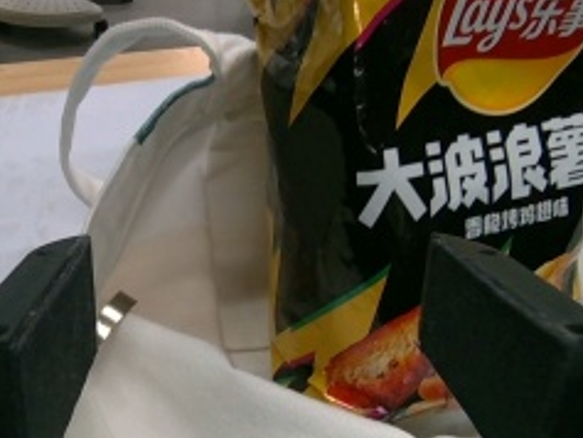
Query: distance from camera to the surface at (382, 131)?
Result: 164 millimetres.
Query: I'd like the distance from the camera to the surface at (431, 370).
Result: Somewhere near 193 millimetres.
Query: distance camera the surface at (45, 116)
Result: I'd say 371 millimetres.
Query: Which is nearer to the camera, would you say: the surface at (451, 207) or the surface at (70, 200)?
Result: It's the surface at (451, 207).
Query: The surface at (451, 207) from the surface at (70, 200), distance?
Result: My estimate is 226 millimetres.
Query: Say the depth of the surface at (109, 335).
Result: Close to 188 millimetres.
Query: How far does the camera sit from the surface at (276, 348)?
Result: The camera is 209 millimetres from the surface at (276, 348).
